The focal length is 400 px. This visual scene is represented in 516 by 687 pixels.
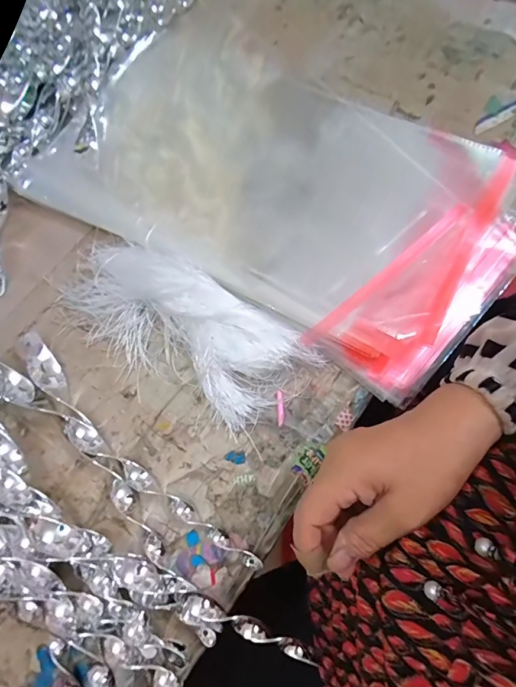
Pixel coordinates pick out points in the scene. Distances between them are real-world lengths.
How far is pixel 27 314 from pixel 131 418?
0.487 ft

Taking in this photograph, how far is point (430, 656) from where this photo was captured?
20.0cm

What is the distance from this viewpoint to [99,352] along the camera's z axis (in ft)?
1.214

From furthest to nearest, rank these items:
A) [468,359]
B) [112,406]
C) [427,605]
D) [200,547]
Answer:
[112,406]
[200,547]
[468,359]
[427,605]

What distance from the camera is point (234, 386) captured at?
33.9cm

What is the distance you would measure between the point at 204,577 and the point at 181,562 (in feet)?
0.069

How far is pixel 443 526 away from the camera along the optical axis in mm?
223

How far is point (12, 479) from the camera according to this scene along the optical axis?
0.972 feet

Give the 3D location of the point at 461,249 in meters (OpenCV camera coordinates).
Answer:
(0.195, -0.089, 0.373)

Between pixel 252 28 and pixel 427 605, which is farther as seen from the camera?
pixel 252 28

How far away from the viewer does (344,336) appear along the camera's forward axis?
336 millimetres

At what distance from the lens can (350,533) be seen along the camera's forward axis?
22.8 cm

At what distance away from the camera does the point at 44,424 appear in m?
0.350

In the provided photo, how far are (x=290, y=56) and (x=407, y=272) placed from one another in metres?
0.303

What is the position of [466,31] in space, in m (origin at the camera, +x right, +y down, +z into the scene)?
(0.259, -0.385, 0.496)

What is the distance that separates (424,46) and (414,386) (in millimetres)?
436

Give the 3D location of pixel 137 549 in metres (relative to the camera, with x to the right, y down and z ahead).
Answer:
(-0.094, 0.161, 0.306)

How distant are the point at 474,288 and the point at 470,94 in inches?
9.63

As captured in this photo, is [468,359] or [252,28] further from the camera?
[252,28]

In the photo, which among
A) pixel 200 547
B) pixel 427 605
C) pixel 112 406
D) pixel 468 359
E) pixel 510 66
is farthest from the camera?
pixel 510 66

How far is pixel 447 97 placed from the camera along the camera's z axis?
0.460m

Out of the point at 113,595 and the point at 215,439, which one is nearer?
the point at 113,595

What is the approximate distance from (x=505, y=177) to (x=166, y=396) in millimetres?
379
